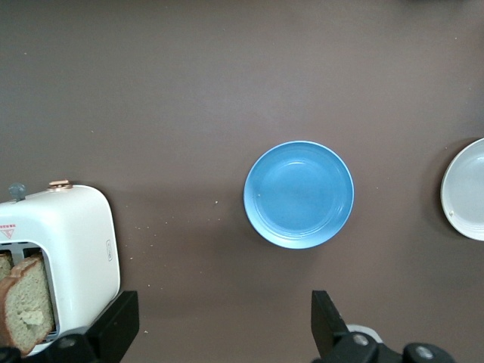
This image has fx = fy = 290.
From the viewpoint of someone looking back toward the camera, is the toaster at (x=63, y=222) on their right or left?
Right
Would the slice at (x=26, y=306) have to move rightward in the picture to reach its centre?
Yes
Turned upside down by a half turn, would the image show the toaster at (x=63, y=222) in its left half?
No
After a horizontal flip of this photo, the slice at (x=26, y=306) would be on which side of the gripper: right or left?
Right
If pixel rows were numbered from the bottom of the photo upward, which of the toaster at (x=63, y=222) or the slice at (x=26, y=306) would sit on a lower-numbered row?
The slice
